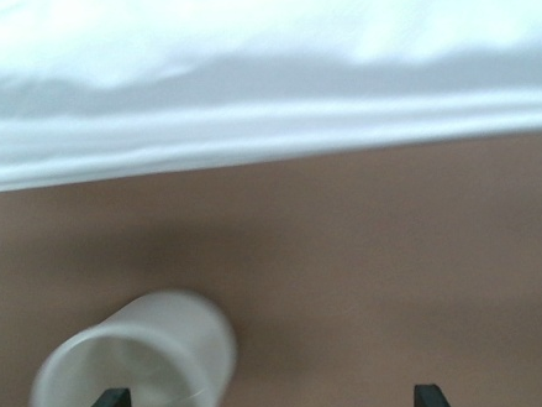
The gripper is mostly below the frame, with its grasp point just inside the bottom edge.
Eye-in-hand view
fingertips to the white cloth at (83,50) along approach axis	0.161 metres.
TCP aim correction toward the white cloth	Left 0.131 metres / up 0.150 metres.
